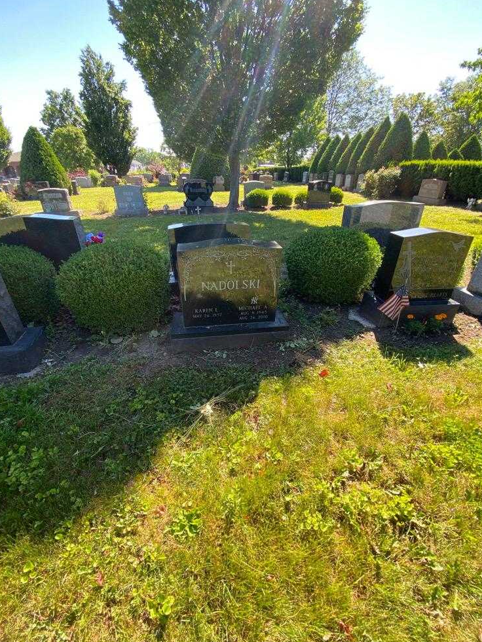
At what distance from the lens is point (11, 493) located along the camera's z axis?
86.8 inches

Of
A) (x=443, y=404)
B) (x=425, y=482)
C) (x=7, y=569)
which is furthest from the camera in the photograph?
(x=443, y=404)

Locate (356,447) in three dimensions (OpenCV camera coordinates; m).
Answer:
(1.01, 1.11, 2.55)

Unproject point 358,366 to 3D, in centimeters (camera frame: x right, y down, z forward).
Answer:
(142, 56, 354)

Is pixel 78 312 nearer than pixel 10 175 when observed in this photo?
Yes

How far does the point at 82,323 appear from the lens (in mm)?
4168

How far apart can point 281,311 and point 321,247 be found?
1.24 metres

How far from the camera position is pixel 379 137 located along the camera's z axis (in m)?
20.8

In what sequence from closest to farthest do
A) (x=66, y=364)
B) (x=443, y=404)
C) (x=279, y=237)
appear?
(x=443, y=404) < (x=66, y=364) < (x=279, y=237)

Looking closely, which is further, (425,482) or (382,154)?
(382,154)

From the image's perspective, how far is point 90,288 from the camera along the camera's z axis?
386 centimetres

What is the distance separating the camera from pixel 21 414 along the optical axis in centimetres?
289

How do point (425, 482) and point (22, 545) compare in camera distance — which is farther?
point (425, 482)

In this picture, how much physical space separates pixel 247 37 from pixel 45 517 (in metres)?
14.8

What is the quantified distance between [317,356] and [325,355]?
0.35ft

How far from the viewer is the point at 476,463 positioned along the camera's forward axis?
238 centimetres

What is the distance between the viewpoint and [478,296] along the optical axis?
4836 millimetres

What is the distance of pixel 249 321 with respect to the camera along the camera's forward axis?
406 centimetres

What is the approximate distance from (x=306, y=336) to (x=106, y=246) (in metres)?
3.26

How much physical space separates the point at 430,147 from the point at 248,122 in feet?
48.9

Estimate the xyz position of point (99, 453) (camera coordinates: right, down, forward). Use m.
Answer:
(-1.24, 1.16, 2.54)

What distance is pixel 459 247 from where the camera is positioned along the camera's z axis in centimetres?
419

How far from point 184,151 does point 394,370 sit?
669 inches
